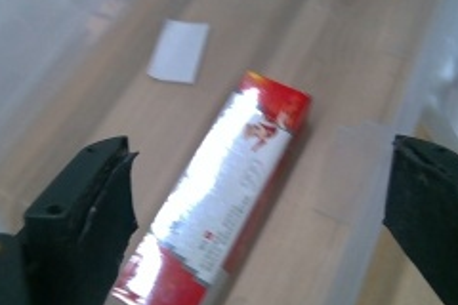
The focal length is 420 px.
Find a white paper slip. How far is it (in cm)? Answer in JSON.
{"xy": [184, 37], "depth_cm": 30.0}
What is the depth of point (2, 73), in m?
0.300
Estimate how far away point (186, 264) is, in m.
0.195
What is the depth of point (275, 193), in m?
0.240
